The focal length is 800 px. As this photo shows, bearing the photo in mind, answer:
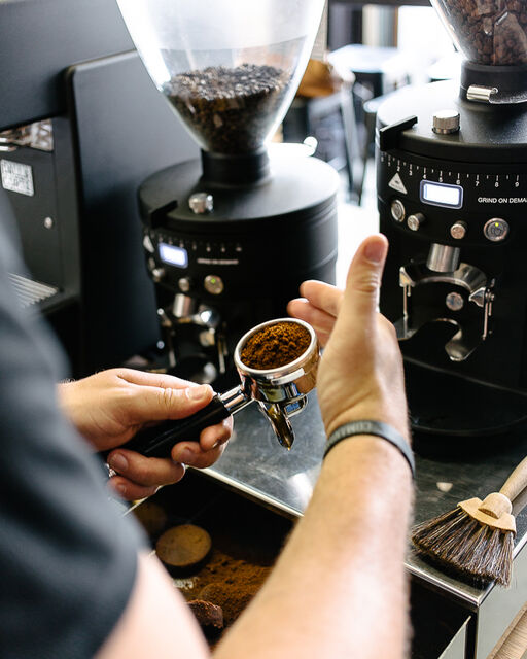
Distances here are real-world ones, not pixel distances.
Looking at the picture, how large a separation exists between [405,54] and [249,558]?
130 inches

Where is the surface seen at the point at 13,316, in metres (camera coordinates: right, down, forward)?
(-0.14, -0.01, 0.45)

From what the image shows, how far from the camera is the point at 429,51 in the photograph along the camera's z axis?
4160 millimetres

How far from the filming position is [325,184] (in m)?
1.21

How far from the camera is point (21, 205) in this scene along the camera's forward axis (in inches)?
56.4

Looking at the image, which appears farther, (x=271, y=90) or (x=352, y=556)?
(x=271, y=90)

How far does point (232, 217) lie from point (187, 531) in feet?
1.49

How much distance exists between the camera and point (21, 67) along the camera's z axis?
1.18 m

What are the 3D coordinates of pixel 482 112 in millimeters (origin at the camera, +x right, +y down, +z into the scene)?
(277, -274, 1008)

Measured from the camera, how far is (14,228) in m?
1.46

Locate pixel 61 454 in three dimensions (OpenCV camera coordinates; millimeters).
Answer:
(-115, 71, 453)

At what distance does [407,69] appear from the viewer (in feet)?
12.8

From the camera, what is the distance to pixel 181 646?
1.61ft

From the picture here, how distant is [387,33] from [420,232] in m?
3.98

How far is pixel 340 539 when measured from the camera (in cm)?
61

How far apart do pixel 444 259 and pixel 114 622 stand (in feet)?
2.27

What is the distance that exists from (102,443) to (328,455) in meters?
0.35

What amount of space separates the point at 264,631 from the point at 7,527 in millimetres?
207

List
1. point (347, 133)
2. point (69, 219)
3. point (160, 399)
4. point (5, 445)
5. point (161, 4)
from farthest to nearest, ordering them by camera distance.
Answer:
point (347, 133) > point (69, 219) > point (161, 4) > point (160, 399) > point (5, 445)

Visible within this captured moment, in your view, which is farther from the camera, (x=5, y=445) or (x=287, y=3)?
(x=287, y=3)

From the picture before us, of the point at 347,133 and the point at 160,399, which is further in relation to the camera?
the point at 347,133

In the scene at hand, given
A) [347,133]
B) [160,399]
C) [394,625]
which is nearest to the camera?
[394,625]

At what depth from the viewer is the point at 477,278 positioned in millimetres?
1021
